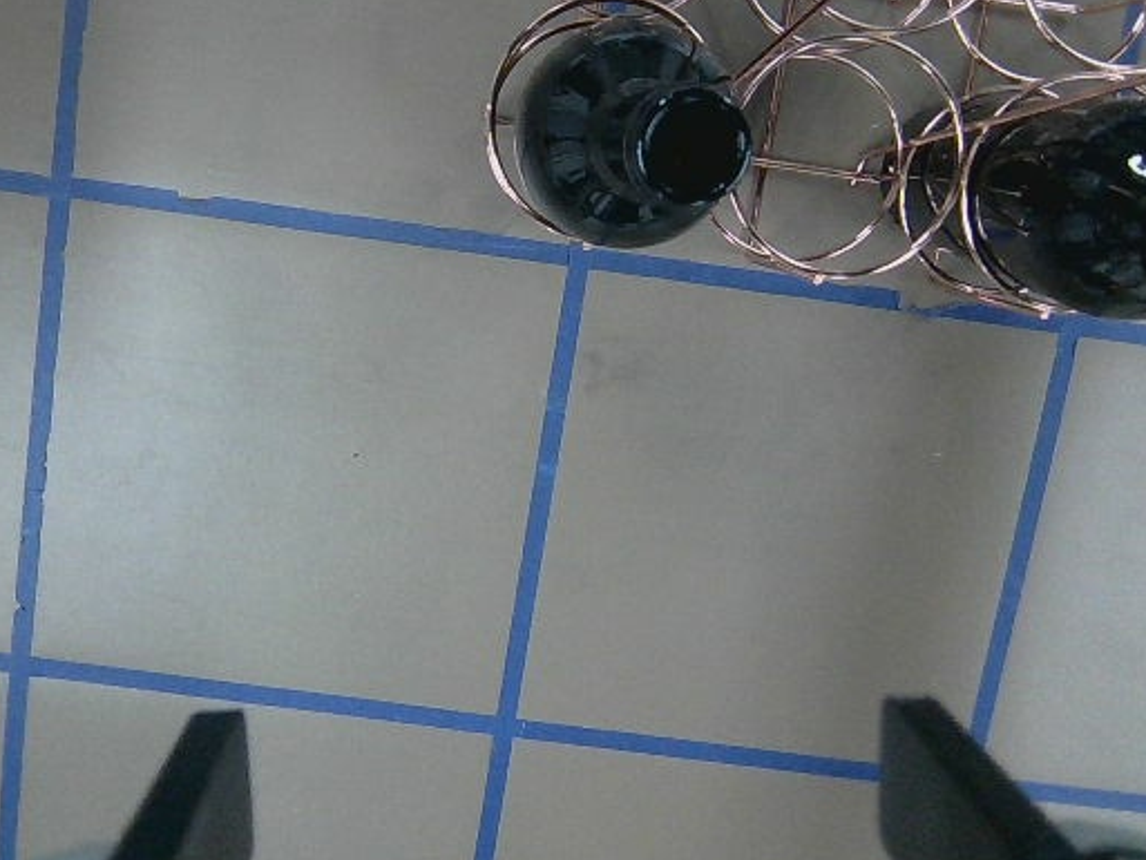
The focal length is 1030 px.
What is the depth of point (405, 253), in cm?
48.7
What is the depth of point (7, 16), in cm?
47.0
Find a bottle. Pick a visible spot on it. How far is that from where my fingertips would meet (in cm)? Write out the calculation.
Where the fingertips would meet: pixel (559, 725), depth ≈ 16.0 cm
Bottle: pixel (633, 132), depth ≈ 23.2 cm
Forward = object depth − fingertip depth = 23.2 − 16.0 = 7.2 cm
Right of the fingertips ≈ 2.2 cm
Down from the fingertips ≈ -10.6 cm
Distance = √(forward² + right² + down²) = √(7.2² + 2.2² + (-10.6)²) = 13.0 cm
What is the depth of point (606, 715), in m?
0.52
